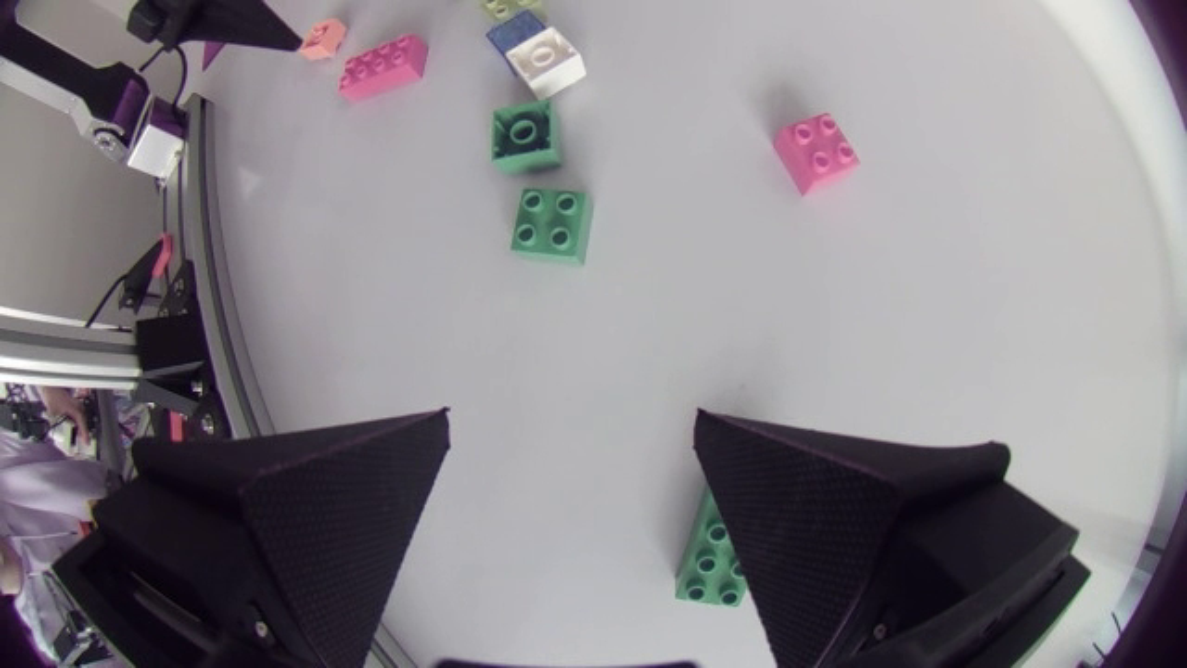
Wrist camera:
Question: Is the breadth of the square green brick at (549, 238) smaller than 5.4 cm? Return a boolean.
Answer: true

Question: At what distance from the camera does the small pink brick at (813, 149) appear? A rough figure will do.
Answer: 17 cm

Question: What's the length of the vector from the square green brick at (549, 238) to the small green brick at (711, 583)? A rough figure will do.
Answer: 17 cm

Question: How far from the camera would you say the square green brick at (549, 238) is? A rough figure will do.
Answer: 18 cm

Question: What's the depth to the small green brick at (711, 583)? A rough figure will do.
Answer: 15 cm

